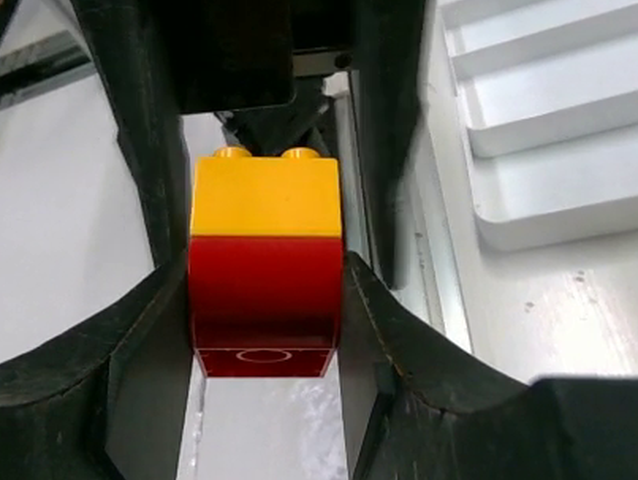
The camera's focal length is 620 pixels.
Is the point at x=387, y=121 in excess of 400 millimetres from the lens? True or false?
False.
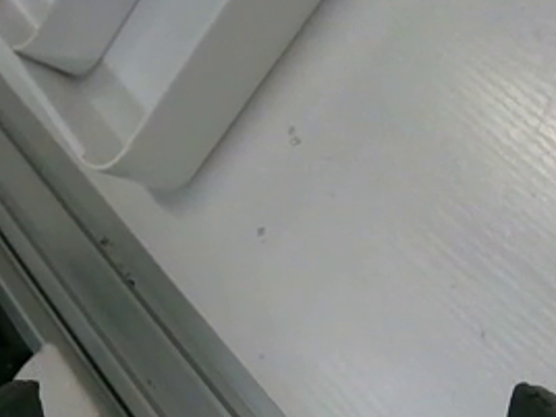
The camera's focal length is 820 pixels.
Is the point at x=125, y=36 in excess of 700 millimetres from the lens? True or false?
False.
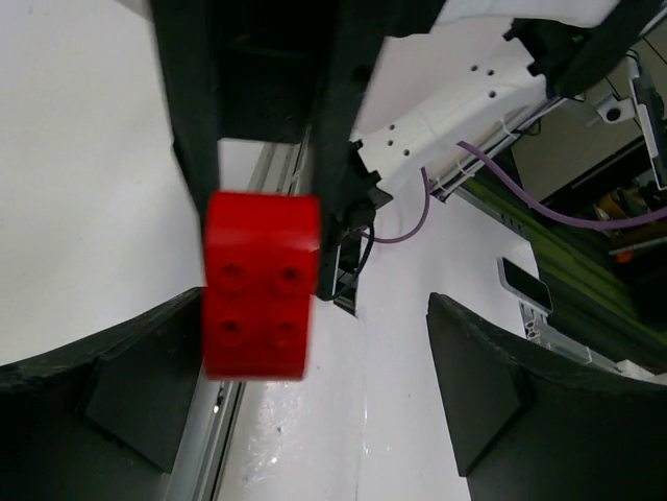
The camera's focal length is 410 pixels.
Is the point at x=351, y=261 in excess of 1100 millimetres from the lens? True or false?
False.
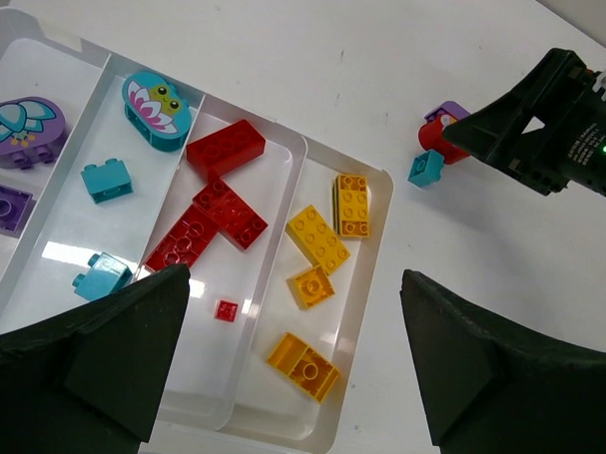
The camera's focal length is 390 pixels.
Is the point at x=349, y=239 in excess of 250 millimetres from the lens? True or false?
True.
